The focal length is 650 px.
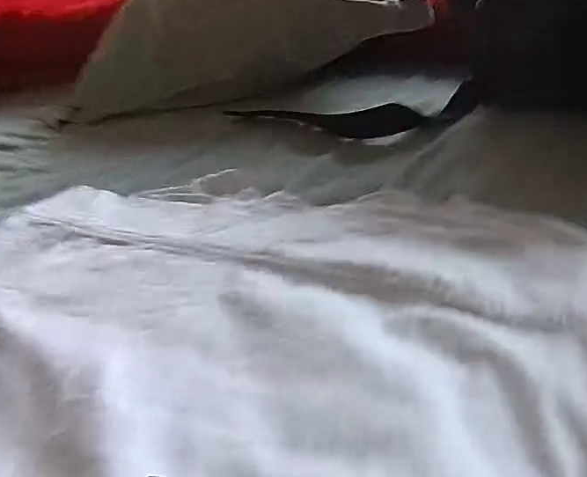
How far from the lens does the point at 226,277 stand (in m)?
0.282

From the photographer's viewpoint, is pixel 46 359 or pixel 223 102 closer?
pixel 46 359

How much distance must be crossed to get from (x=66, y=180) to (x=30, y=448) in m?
0.271

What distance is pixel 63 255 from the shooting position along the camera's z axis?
1.134ft

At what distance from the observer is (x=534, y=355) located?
0.195m

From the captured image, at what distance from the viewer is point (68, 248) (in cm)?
35.3

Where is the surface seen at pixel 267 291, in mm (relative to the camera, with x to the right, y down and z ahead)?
(-11, 21, 264)

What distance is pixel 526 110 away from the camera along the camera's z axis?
1.271 feet

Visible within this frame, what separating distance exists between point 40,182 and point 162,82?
0.667 ft

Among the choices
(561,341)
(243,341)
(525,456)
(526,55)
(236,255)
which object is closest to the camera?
(525,456)

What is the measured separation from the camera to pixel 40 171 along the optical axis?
507mm

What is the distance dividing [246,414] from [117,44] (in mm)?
587

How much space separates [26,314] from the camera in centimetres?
30.1

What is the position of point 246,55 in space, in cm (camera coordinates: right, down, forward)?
(-4.8, -17.8, 62.0)

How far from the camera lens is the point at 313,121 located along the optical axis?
1.439 ft

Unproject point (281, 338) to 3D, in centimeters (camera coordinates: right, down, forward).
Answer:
(-0.5, 3.6, 23.5)

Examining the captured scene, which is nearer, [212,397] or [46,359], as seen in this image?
[212,397]

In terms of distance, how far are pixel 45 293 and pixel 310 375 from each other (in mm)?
166

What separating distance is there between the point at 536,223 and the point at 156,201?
0.213 meters

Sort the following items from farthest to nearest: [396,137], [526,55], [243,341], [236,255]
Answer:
[526,55]
[396,137]
[236,255]
[243,341]

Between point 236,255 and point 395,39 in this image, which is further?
point 395,39

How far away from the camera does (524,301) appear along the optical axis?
22.2 centimetres

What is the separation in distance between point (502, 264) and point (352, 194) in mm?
102
